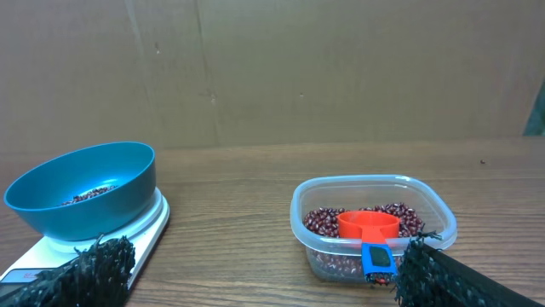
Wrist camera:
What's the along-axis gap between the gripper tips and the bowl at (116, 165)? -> Roughly 30.9 centimetres
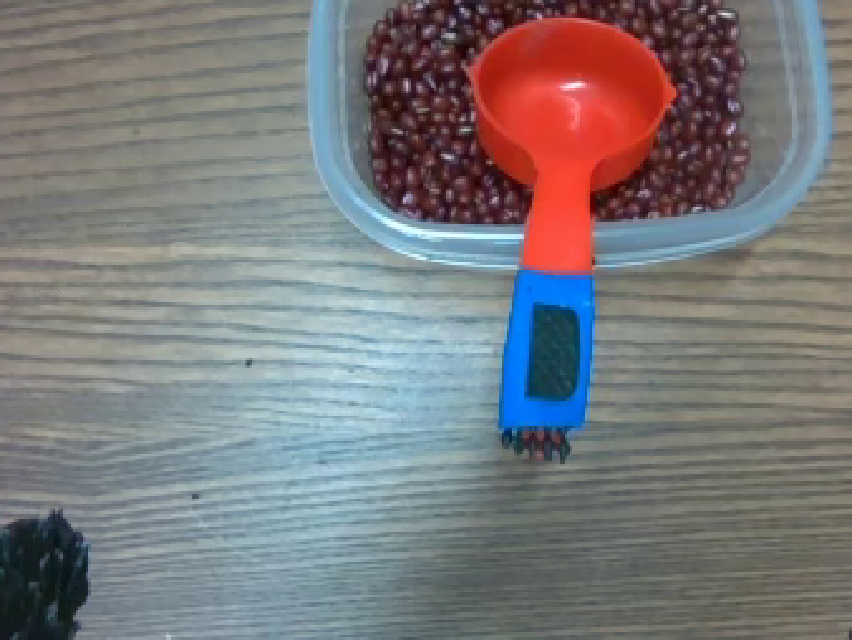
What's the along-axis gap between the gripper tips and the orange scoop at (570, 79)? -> Roughly 22.3 centimetres
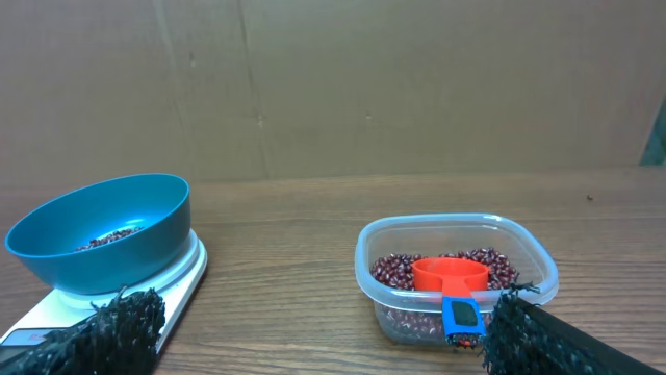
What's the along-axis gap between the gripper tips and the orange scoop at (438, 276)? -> Roughly 14.8 centimetres
